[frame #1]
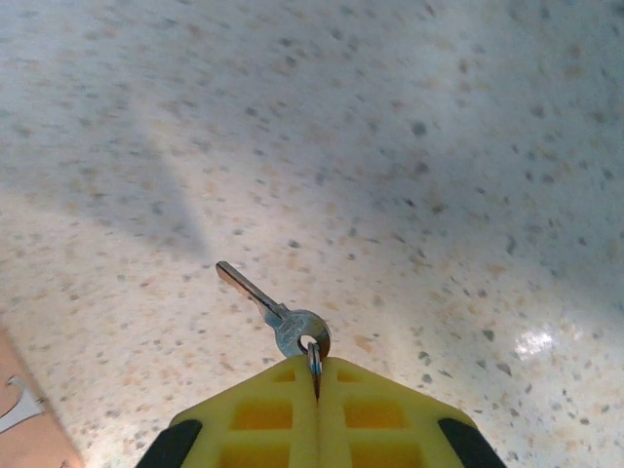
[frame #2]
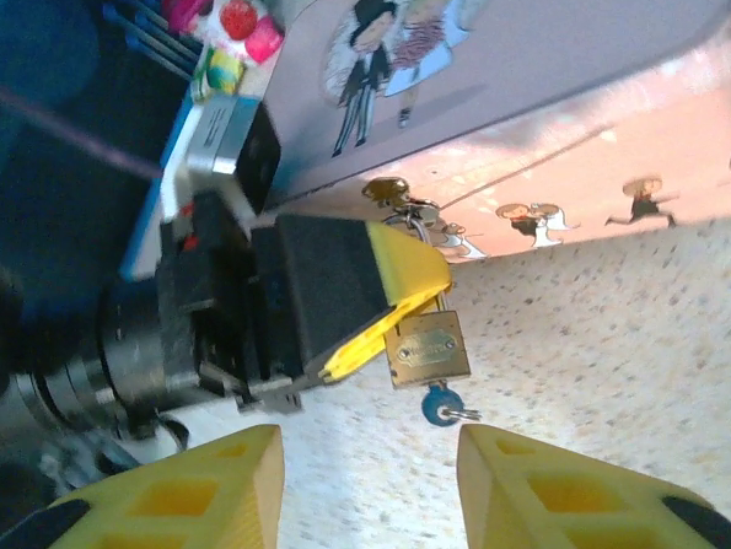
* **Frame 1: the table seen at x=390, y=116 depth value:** 10.0 cm.
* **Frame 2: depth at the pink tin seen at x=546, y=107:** 14.8 cm.
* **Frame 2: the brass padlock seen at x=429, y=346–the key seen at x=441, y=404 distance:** 2.1 cm.
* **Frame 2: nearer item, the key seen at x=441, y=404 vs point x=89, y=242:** The key seen at x=441, y=404.
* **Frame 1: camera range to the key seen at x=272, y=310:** 11.2 cm.
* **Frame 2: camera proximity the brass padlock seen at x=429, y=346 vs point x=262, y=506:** Point x=262, y=506.
